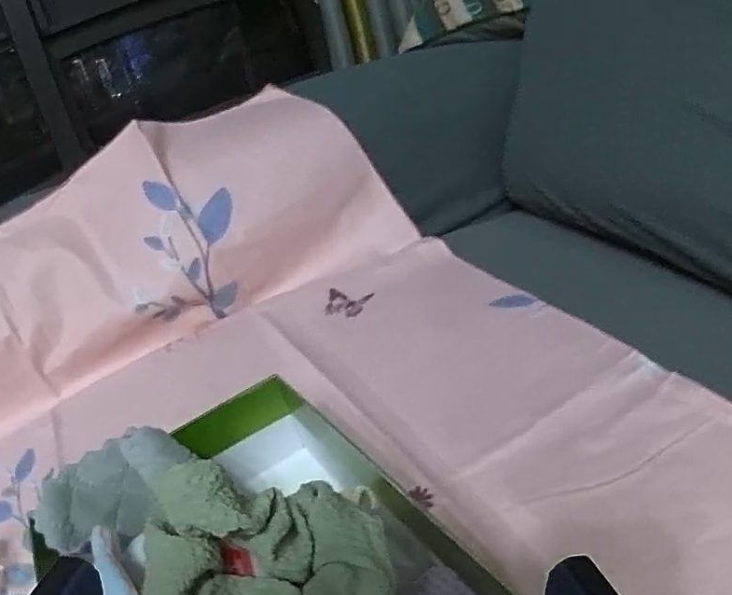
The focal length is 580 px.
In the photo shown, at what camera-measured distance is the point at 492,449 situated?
14.55 inches

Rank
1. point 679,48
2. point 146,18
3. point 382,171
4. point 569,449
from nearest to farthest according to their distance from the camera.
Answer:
point 569,449
point 679,48
point 382,171
point 146,18

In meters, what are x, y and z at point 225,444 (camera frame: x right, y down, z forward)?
(-0.091, 0.094, 0.357)

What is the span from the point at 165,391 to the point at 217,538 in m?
0.341

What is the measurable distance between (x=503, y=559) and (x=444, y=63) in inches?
28.84

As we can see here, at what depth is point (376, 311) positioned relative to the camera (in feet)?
1.841

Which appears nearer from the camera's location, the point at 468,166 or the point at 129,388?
the point at 129,388

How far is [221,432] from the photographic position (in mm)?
354

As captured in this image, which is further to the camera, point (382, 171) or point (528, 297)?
point (382, 171)

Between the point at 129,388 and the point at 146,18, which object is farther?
the point at 146,18

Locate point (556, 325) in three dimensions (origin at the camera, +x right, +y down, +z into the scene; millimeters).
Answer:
(167, 20, 489)

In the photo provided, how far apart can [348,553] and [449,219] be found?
0.641m

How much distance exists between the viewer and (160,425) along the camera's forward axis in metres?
0.466

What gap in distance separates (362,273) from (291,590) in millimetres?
474

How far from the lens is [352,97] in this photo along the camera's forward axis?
31.13 inches

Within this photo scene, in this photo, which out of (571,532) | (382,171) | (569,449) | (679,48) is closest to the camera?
(571,532)

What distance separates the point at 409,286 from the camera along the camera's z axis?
0.595 m

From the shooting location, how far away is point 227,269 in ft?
2.015

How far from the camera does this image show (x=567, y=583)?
0.090m

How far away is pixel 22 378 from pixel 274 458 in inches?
14.41

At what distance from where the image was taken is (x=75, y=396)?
0.542 metres

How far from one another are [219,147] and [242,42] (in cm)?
80.3

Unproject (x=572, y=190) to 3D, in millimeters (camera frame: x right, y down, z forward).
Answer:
(239, -130, 638)
